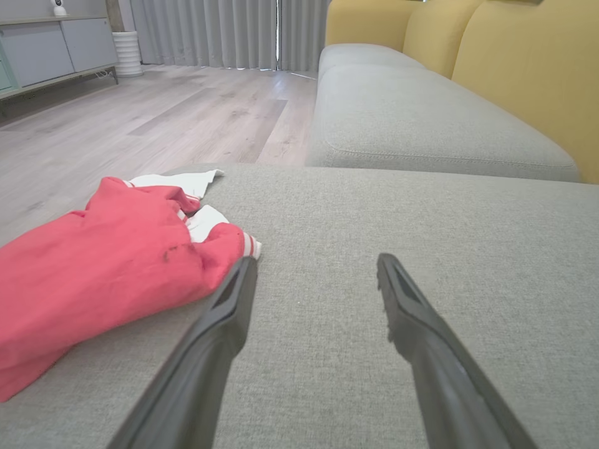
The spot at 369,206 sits 32.9 cm from the camera.
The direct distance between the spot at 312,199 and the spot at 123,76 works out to 331.5 cm.
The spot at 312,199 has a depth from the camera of 34.3 cm.
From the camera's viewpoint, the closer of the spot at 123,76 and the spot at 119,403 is the spot at 119,403.
